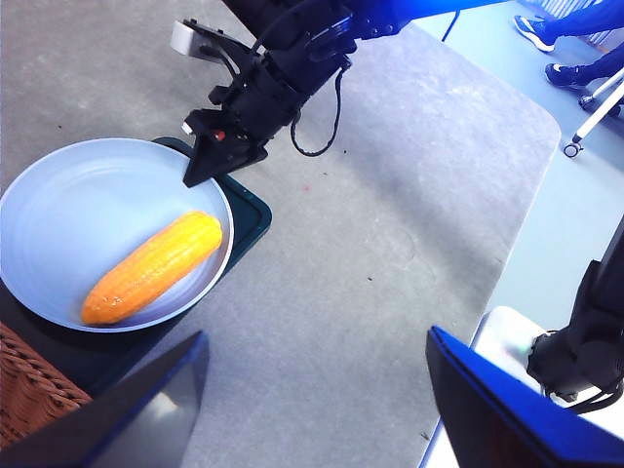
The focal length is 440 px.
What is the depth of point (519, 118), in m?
0.77
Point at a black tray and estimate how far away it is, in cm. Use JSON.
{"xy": [249, 209], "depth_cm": 49.8}
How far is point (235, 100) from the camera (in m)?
0.41
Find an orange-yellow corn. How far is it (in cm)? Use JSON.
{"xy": [157, 266], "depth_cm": 39.1}
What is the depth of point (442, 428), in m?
0.43
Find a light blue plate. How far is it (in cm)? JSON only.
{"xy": [68, 194], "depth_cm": 44.5}
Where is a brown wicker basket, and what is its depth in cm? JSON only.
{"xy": [24, 389], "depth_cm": 30.4}
